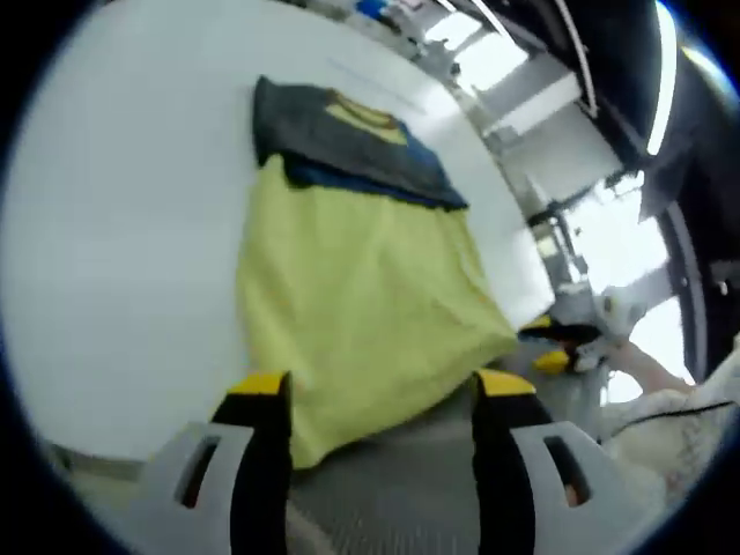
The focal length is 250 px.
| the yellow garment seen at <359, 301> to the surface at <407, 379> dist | 8.1 centimetres |
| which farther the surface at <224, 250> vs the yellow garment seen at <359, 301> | the yellow garment seen at <359, 301> |
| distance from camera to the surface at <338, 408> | 15.2 centimetres |
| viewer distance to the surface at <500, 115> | 326.3 centimetres |
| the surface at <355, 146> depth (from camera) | 27.3 centimetres |
